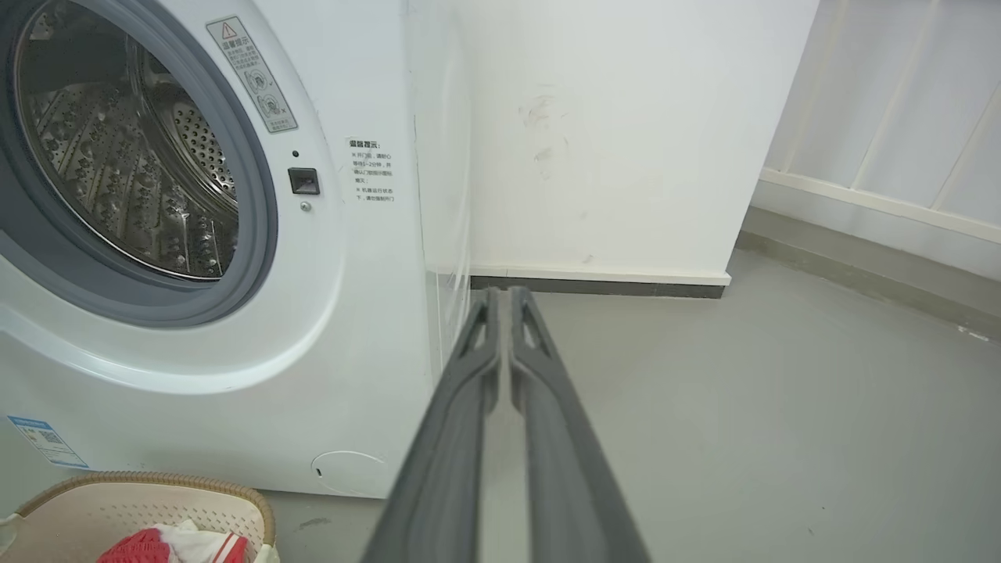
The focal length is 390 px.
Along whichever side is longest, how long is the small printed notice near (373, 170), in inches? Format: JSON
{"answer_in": 1.9}

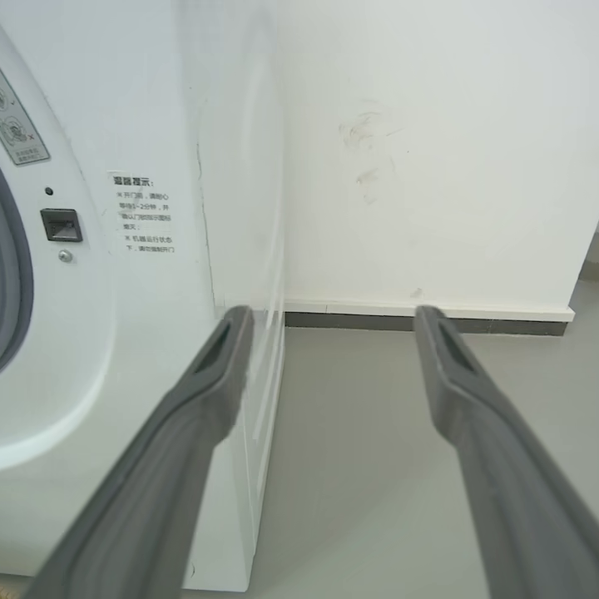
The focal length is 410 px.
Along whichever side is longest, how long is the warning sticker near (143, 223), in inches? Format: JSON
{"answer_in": 1.9}

